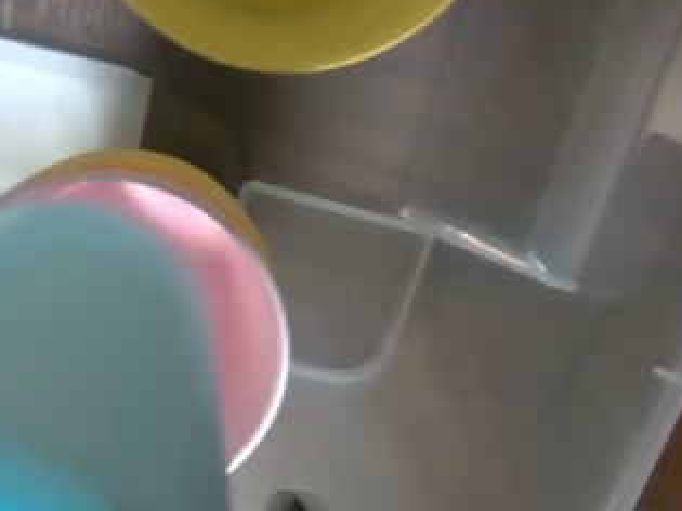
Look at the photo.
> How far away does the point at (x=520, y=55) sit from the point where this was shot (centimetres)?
Maybe 27.6 centimetres.
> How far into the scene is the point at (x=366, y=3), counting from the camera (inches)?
8.1 inches from the camera.
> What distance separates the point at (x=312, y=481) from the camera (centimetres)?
The point at (x=312, y=481) sits about 30.7 centimetres away.
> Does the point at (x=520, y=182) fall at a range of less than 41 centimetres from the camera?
Yes
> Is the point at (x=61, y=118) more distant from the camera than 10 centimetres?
Yes
